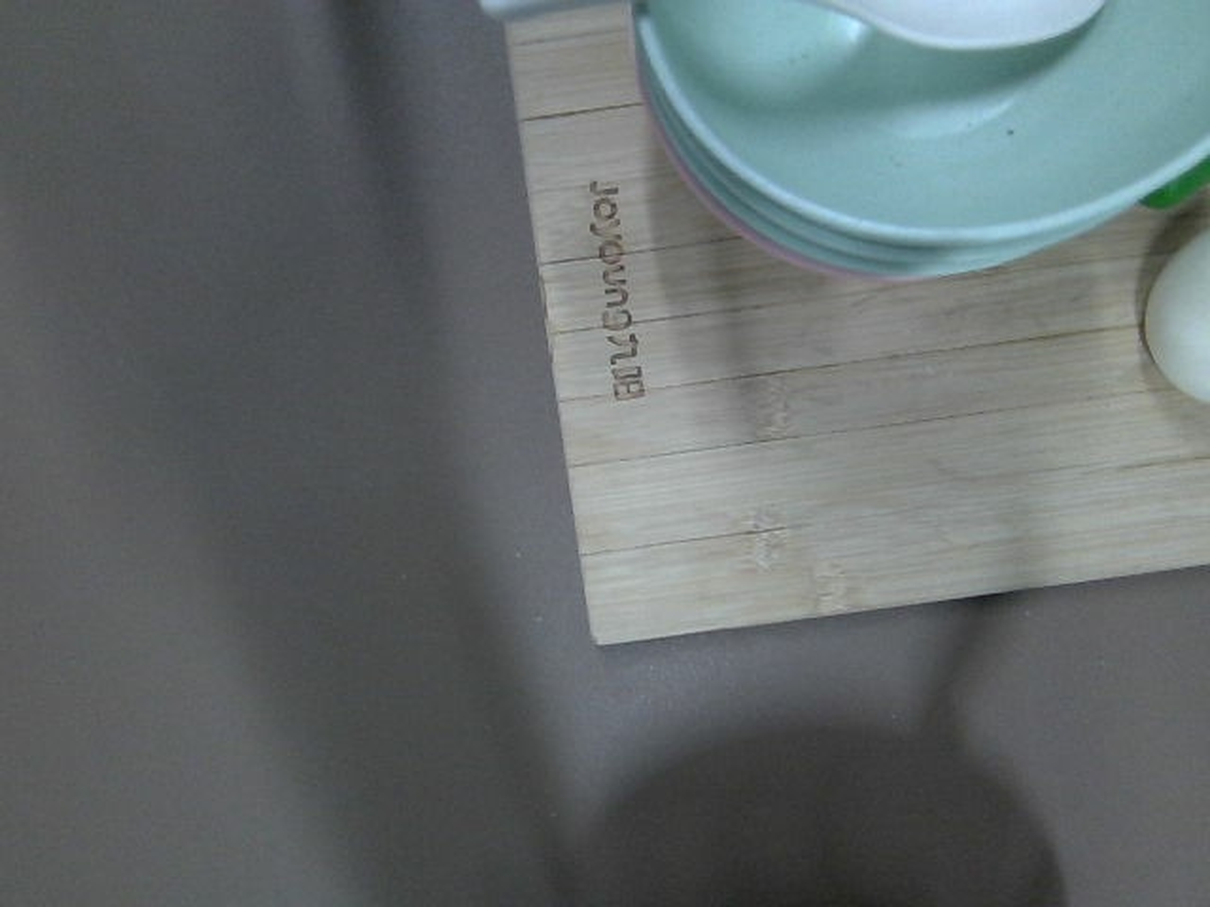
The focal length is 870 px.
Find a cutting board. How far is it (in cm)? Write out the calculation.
Position in the image: (796, 444)
Edge pixels: (548, 333), (1172, 250)
Size in pixels = √((1172 − 548)² + (333 − 250)²) = 629 px
True size ≈ 20.4 cm
Distance from the camera = focal length × true size ÷ size in pixels = 870 × 20.4 ÷ 629 = 28.2 cm
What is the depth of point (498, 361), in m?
0.304
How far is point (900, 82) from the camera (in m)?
0.219
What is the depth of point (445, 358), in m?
0.304
